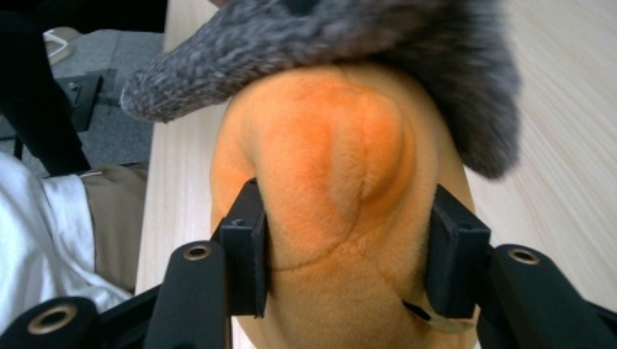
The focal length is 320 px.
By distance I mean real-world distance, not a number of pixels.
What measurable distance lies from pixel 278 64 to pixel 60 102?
447 mm

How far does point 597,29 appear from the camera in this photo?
1.166ft

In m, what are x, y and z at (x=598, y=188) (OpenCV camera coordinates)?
(0.215, 0.010, 0.233)

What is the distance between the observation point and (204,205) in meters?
0.220

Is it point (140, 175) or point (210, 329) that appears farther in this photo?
point (140, 175)

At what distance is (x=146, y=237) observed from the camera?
0.676ft

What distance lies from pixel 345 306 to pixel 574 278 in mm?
198

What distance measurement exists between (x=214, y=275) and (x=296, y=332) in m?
0.031

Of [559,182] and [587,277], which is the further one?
[559,182]

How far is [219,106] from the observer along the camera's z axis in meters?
0.276

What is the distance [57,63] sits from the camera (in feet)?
4.408

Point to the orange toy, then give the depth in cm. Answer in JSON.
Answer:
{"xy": [326, 182], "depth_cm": 7.2}

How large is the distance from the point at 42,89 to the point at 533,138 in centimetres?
50.6

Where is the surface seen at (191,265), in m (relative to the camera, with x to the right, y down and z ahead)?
(-0.023, 0.018, 0.063)

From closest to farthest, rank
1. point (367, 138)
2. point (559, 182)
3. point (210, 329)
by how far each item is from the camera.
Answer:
point (210, 329) → point (367, 138) → point (559, 182)

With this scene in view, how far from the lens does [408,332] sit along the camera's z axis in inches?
3.13

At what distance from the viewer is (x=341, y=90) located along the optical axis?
0.074 metres

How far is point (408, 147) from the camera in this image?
0.251 ft
